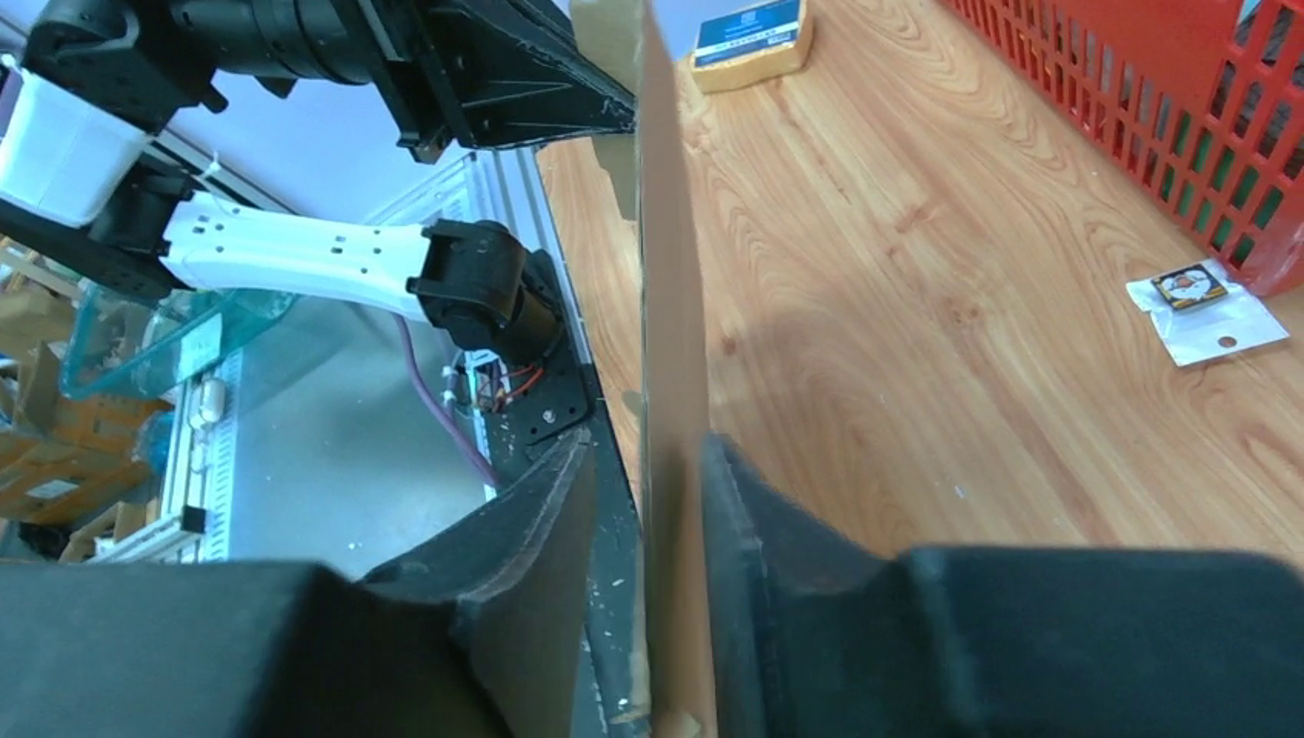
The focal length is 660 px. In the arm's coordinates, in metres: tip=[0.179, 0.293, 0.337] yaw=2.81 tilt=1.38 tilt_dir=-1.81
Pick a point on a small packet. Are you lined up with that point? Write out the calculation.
Small packet: pixel (1210, 319)
Where the gripper would land if lowered vertically: (859, 614)
Offset right in the picture ≈ 0.223 m
Offset up in the picture ≈ 0.148 m
Picture right, in the arm's axes = (cos(yaw), sin(yaw)) = (cos(2.81), sin(2.81)) = (-0.946, 0.326)
Picture up, in the arm's axes = (-sin(yaw), cos(yaw)) = (-0.326, -0.946)
Move = offset right × picture right + offset up × picture up = 0.223 × (-0.946, 0.326) + 0.148 × (-0.326, -0.946) = (-0.259, -0.067) m
Target = tip + move = (0.179, 0.293) + (-0.259, -0.067) = (-0.080, 0.226) m
Length of the move = √((-0.259)² + (-0.067)²) = 0.268 m
Lined up (within 0.02 m)? 0.268 ≥ 0.02, so no
